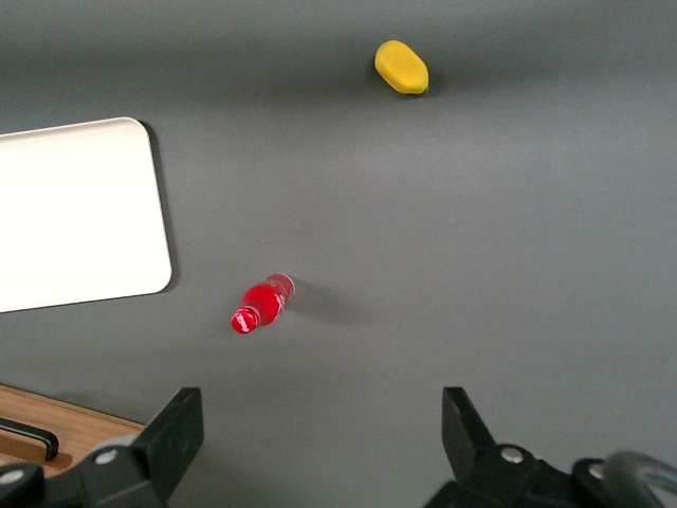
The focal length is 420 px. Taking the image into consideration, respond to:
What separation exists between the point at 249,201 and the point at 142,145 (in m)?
0.172

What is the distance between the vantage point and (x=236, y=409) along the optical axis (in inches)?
25.74

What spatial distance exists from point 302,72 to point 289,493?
0.638 metres

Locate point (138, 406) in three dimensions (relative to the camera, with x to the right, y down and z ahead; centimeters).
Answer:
(-32.4, 24.5, 66.2)

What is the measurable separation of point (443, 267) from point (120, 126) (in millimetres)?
508

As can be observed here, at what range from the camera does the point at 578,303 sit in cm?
60.6

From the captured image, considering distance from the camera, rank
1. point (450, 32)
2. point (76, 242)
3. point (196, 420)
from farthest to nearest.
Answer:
1. point (76, 242)
2. point (450, 32)
3. point (196, 420)

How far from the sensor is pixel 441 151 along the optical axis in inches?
23.14

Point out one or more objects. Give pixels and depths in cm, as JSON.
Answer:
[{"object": "tray", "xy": [74, 211], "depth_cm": 62.6}]

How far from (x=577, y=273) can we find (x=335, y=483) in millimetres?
482

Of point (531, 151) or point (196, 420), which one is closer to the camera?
point (196, 420)

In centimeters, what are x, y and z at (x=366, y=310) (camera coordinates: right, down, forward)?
(3.2, 8.8, 62.1)

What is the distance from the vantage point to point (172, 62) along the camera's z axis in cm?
59.6

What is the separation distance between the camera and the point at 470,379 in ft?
2.095

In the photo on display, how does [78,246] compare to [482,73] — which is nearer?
[482,73]

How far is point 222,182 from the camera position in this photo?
61.0cm

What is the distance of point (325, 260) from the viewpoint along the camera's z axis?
0.615m

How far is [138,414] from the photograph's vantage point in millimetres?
673
